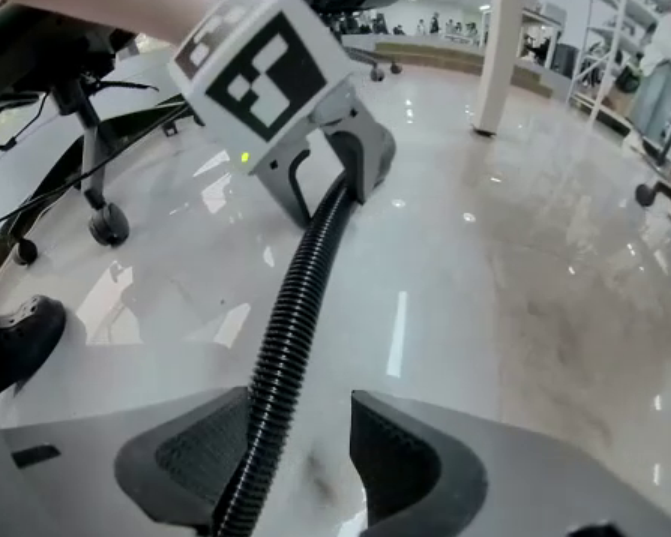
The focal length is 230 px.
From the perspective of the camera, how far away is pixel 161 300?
0.21 metres

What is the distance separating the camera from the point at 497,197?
0.31 m

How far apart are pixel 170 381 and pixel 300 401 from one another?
0.12 meters

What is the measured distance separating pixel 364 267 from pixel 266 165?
0.435 ft

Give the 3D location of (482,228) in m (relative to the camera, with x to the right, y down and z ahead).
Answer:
(0.187, -0.051, 0.269)

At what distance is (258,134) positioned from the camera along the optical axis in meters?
0.12

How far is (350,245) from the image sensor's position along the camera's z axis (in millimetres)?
251

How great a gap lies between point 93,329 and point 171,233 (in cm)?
17.3

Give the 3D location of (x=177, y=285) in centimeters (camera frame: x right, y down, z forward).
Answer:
(-18.0, 1.8, 22.2)

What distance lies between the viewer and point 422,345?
0.18 meters

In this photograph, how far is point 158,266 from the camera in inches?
9.49

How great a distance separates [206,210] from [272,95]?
0.837ft

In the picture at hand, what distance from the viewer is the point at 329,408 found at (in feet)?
0.50

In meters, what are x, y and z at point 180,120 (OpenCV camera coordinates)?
(-0.639, -0.660, 0.753)

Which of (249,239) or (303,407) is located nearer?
(303,407)

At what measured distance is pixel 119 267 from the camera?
0.24m

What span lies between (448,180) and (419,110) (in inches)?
16.41

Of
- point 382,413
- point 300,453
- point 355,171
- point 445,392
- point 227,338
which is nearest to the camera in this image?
point 382,413

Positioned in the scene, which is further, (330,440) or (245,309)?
(245,309)

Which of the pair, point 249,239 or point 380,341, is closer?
point 380,341

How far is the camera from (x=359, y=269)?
0.759 feet

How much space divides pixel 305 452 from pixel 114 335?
245 millimetres

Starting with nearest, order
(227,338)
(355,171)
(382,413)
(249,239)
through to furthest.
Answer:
(382,413) < (227,338) < (355,171) < (249,239)
